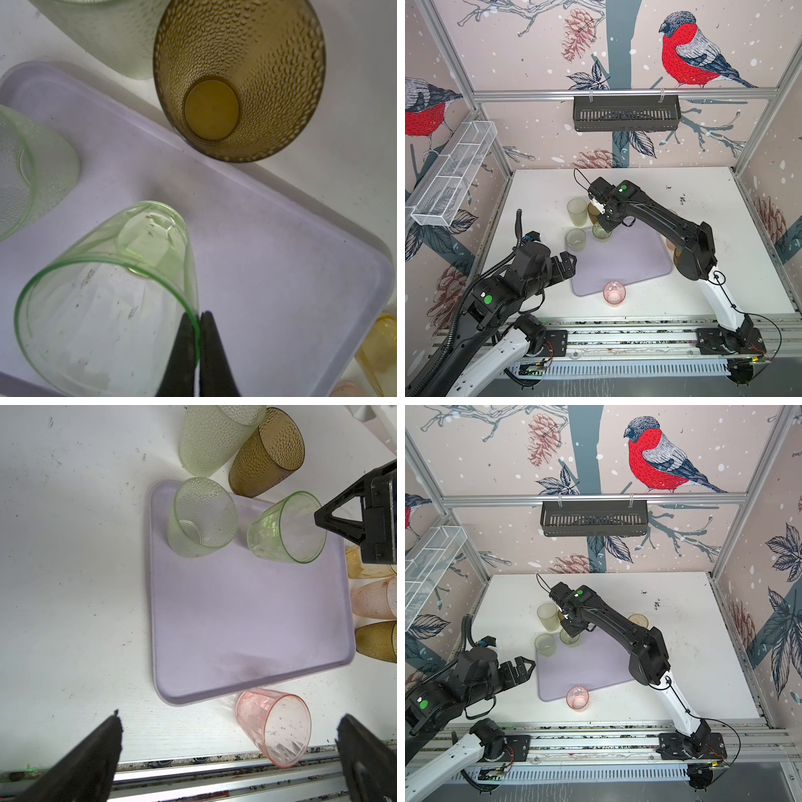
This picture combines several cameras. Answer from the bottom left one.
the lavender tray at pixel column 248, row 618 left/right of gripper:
Right
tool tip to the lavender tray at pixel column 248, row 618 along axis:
22.8 cm
